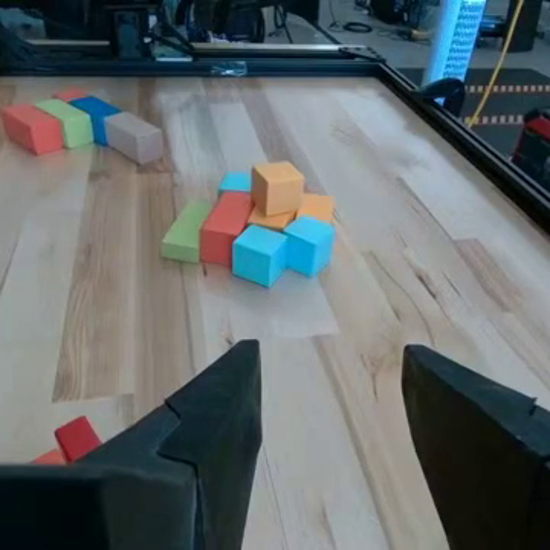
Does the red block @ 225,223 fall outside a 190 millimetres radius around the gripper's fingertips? yes
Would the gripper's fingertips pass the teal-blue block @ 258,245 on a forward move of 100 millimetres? no
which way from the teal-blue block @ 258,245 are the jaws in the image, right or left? right
